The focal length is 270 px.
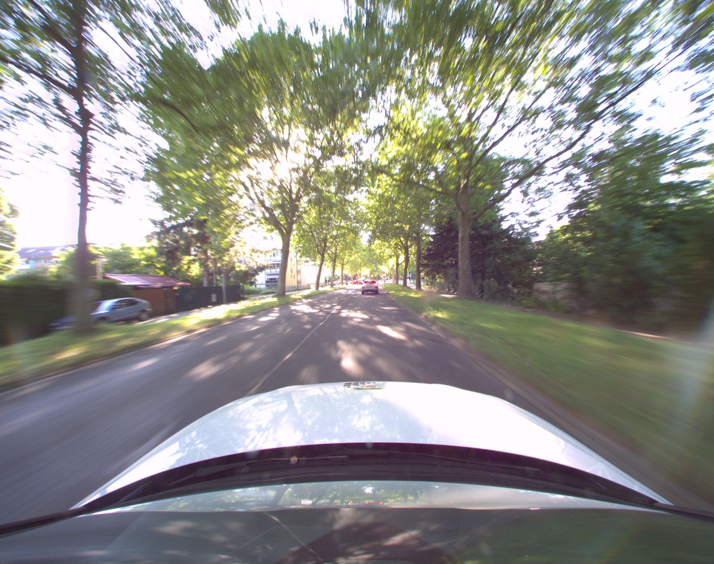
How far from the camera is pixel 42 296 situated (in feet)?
38.3

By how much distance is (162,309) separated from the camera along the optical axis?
18551mm

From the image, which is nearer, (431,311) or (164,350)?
(164,350)

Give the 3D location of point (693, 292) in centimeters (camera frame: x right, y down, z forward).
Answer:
(1136, 42, 916)

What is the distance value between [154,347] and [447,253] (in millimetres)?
28765

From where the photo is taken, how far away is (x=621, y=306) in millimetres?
11604

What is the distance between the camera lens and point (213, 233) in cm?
2036

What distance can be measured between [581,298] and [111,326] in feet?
63.4

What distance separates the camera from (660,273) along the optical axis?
10.6 meters

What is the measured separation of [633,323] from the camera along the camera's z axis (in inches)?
431

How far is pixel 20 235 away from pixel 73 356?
35488mm

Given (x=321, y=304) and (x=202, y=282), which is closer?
(x=321, y=304)

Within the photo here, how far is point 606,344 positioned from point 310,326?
24.0ft

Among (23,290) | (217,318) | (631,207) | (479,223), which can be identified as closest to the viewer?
(217,318)

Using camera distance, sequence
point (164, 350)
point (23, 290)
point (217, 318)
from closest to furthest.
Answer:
point (164, 350) → point (217, 318) → point (23, 290)

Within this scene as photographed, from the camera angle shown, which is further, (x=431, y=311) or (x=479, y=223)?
(x=479, y=223)

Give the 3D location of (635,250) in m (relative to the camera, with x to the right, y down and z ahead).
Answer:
(10.89, -1.17, 10.61)

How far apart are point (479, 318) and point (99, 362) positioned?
31.1 feet

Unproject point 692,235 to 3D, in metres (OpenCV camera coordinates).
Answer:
(11.26, -1.51, 9.11)

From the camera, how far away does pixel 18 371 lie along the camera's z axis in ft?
14.4

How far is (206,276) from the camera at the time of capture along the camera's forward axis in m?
26.6

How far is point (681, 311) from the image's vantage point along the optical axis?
9233 mm

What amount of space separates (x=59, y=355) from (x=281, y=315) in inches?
270
